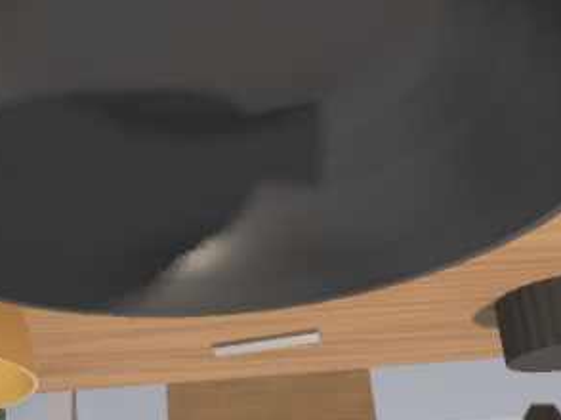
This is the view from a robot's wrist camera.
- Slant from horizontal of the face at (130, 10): 0 deg
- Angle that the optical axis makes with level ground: 25 deg
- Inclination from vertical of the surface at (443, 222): 32 deg
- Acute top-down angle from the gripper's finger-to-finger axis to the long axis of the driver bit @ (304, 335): 17 deg
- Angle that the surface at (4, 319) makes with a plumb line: 14 deg
